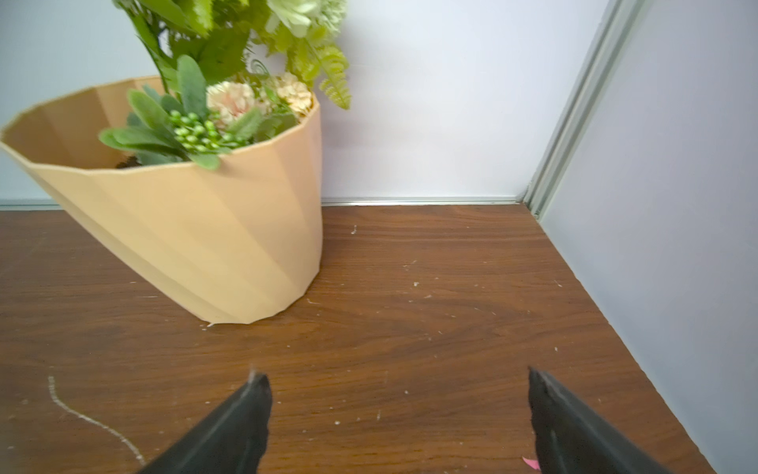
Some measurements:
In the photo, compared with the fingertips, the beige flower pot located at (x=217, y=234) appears higher.
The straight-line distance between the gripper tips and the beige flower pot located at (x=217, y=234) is 6 inches.
